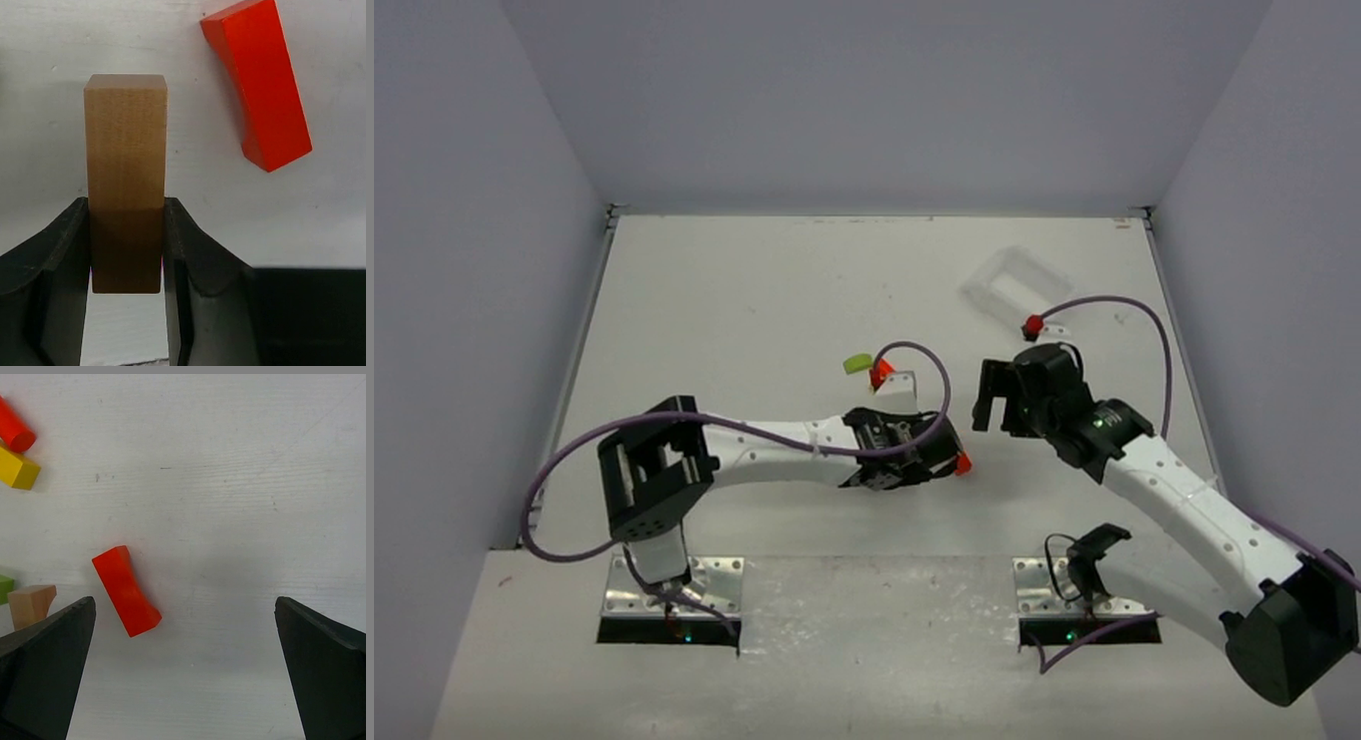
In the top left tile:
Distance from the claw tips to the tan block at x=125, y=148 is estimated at 4 centimetres.
